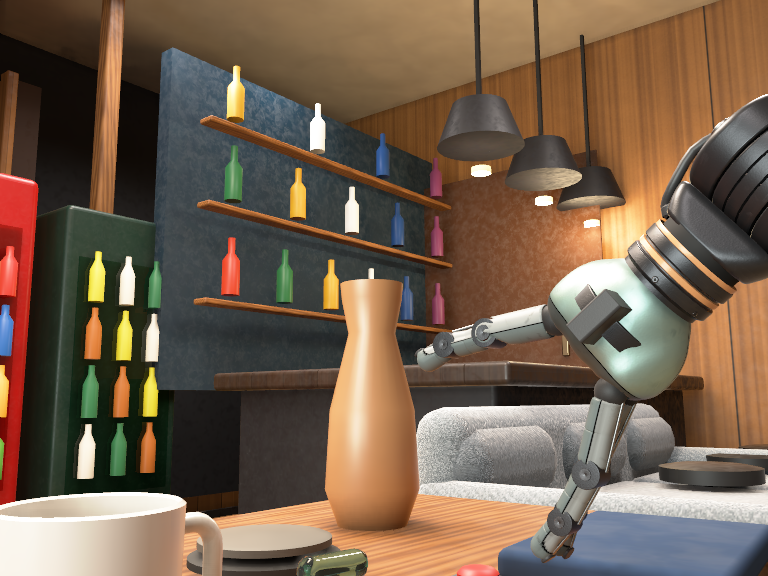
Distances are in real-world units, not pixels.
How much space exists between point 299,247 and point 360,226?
2.081 feet

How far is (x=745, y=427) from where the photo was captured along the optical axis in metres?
4.047

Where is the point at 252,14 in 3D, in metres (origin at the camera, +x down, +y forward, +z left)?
(-1.761, 4.553, 0.847)

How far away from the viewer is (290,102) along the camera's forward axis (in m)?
4.467

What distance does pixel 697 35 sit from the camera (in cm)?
448.3

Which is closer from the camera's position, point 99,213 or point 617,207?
point 99,213

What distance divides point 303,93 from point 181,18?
4.342 ft

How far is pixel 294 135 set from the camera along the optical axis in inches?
175.76

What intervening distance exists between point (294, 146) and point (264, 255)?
0.658 meters

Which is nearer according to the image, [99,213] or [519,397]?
[519,397]

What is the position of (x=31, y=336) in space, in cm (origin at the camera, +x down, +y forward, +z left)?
(23.4, 340.7, 169.8)

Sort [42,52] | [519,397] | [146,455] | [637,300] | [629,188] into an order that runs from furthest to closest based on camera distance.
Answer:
[42,52]
[629,188]
[146,455]
[519,397]
[637,300]

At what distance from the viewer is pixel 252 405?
3210 millimetres

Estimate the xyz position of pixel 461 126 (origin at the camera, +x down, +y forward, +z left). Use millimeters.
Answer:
(-777, 3401, -373)

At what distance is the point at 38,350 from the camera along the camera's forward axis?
3.346 m

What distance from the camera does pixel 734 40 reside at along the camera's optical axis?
433.9 cm

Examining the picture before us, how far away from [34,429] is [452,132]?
7.913ft

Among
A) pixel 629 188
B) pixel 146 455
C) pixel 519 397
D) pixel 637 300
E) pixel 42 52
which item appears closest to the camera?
pixel 637 300

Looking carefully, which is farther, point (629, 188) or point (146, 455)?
point (629, 188)

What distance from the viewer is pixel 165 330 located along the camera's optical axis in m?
3.580

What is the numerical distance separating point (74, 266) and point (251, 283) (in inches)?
39.98

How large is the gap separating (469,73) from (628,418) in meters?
5.272

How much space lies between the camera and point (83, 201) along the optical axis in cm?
511.2
